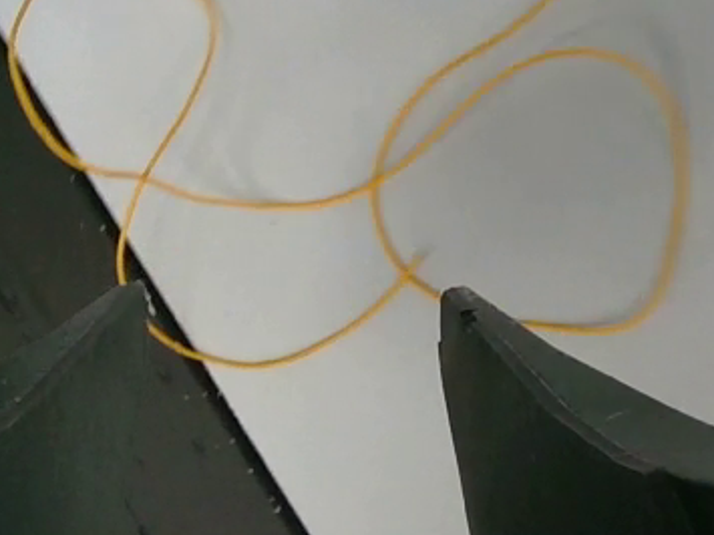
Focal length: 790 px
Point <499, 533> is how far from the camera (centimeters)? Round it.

11

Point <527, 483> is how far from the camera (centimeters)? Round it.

10

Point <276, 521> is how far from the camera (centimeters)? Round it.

34

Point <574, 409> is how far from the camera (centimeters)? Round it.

9

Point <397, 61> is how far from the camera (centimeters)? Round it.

28

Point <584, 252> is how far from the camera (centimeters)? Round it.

29

